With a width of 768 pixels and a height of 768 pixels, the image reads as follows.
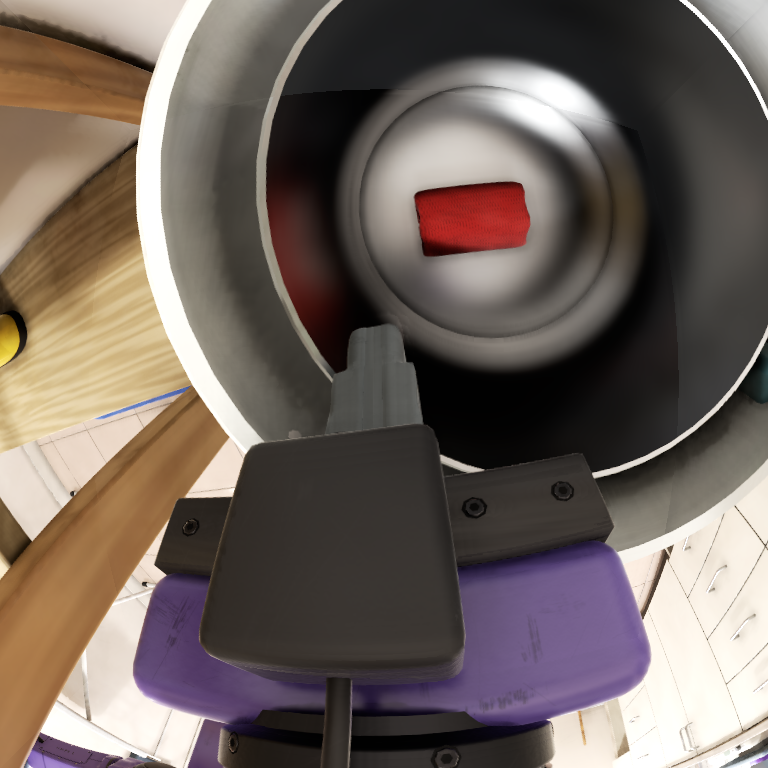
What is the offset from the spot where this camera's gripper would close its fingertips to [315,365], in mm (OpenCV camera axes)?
(-36, 2, 45)

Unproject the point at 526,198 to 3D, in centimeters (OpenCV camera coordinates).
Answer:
(12.8, -16.6, 29.1)

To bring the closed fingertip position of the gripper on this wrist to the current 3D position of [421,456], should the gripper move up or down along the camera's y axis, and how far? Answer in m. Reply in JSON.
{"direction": "down", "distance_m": 0.023}

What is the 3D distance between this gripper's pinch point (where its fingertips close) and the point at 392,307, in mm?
153

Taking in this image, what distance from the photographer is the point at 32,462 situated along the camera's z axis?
44.99 inches

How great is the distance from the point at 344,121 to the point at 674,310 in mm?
248

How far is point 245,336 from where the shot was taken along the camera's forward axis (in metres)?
0.15

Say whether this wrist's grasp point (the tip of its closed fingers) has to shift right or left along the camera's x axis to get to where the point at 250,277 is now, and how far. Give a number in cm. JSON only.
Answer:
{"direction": "left", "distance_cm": 6.2}

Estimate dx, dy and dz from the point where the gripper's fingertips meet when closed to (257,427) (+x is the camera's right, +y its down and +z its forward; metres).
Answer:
(-0.044, 0.028, -0.027)

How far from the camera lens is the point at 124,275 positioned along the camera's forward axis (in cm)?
38.0

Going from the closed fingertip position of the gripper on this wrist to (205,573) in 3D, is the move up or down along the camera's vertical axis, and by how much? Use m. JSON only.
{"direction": "down", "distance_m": 0.051}

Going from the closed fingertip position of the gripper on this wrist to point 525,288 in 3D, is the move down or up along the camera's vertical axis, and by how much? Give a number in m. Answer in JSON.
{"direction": "up", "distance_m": 0.077}

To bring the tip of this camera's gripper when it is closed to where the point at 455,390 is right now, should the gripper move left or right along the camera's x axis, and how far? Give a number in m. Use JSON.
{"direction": "right", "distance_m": 0.047}

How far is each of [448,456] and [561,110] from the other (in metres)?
0.32

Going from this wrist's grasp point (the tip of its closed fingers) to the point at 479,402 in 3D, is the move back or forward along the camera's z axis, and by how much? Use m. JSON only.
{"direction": "forward", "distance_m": 0.071}

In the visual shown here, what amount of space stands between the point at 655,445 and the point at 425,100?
12.47 inches

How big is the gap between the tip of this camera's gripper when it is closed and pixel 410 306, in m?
0.20

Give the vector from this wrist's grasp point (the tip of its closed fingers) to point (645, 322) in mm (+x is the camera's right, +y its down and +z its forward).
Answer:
(193, -32, 68)

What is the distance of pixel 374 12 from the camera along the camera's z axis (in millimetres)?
108

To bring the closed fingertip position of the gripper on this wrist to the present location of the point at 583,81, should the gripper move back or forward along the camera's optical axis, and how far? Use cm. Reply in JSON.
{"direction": "forward", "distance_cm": 2.6}
